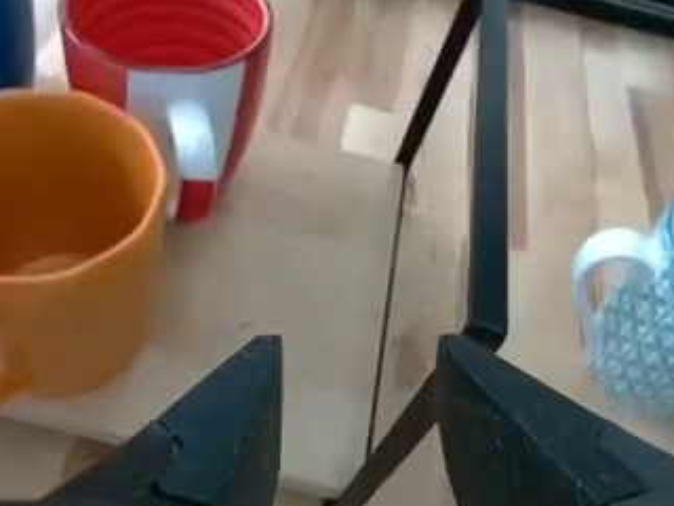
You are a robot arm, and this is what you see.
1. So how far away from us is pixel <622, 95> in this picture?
57.8 cm.
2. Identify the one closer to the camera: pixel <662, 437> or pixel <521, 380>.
Pixel <521, 380>.
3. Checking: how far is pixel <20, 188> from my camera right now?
27.1 cm.
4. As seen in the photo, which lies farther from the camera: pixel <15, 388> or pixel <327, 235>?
Pixel <327, 235>.
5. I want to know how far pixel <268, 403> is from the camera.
8.4 cm.
